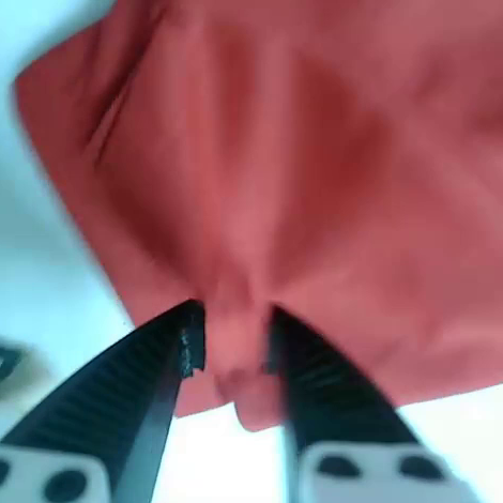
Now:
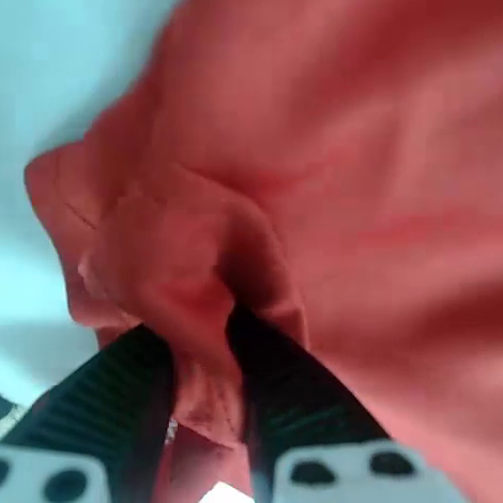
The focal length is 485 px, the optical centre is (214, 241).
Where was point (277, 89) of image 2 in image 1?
out of view
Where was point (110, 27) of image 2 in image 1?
out of view
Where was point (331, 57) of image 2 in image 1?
out of view
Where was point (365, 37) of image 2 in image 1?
out of view
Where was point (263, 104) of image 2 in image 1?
out of view
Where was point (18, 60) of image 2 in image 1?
out of view
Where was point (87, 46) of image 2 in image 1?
out of view
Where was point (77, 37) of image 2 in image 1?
out of view
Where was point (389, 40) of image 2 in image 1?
out of view
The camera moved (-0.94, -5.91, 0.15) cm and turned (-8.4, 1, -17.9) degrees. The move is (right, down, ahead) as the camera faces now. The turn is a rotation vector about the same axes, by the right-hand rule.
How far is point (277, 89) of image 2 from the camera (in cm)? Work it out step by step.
Match in image 1: out of view, so can't triangulate
Depth ≈ 9.1 cm
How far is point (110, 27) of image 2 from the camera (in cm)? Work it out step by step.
Match in image 1: out of view, so can't triangulate
Depth ≈ 8.9 cm
